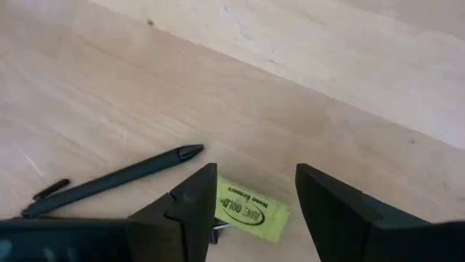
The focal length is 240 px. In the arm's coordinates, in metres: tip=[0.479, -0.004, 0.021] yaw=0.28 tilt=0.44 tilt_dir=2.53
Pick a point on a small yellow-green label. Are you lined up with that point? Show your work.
Small yellow-green label: at (249, 209)
Going straight down, the gripper lands at: (264, 164)
Error right in the picture ≈ -0.007 m
Error up in the picture ≈ -0.023 m
Picture right, in the arm's axes = (cos(yaw), sin(yaw)) = (cos(0.28), sin(0.28)) = (0.961, 0.276)
Picture up, in the arm's axes = (-sin(yaw), cos(yaw)) = (-0.276, 0.961)
Move = error right * picture right + error up * picture up = -0.007 * (0.961, 0.276) + (-0.023) * (-0.276, 0.961) = (0.000, -0.024) m
Target = tip + move = (0.479, -0.004) + (0.000, -0.024) = (0.479, -0.028) m
Distance to move = sqrt(0.000^2 + (-0.024)^2) = 0.024 m
Lined up (within 0.02 m)? 0.024 >= 0.02, so no
